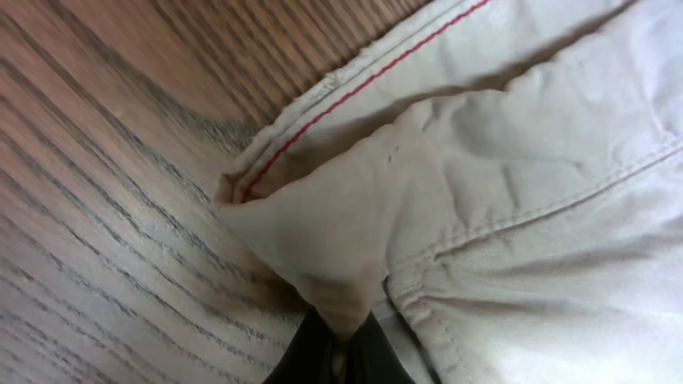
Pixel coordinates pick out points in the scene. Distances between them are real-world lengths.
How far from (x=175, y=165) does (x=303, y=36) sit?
0.146 ft

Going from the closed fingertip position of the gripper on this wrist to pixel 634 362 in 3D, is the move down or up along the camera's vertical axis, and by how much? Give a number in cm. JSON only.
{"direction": "down", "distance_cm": 2.4}

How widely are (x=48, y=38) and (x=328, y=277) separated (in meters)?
0.084

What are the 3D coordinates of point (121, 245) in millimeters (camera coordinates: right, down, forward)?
(-57, 14, 89)

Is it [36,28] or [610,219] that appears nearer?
[36,28]

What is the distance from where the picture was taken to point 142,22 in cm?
7.8

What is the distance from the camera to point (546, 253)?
0.100 m

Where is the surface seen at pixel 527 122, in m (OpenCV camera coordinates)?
(0.048, -0.018, 0.089)

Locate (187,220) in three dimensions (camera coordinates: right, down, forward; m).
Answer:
(-0.040, 0.007, 0.090)

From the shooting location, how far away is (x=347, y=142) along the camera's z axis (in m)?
0.087

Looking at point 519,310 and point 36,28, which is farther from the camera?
point 519,310

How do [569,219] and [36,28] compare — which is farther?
[569,219]

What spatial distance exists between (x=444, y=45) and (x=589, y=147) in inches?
1.93

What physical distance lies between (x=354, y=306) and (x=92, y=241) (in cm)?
6.9

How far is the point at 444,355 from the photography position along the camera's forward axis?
106 millimetres

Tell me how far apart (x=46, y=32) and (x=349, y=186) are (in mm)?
76

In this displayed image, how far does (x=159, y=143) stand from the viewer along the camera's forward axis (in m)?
0.084

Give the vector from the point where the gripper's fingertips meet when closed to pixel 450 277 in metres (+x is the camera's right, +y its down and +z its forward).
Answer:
(0.032, -0.010, 0.003)

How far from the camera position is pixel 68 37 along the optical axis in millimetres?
77

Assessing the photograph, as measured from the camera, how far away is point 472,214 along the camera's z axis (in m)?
0.094

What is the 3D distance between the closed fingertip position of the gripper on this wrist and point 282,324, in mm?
18

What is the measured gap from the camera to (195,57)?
80 millimetres

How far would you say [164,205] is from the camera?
0.289 ft

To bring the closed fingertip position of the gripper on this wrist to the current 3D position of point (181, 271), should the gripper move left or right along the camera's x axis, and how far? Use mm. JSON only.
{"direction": "left", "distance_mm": 42}

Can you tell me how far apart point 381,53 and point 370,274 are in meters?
0.056
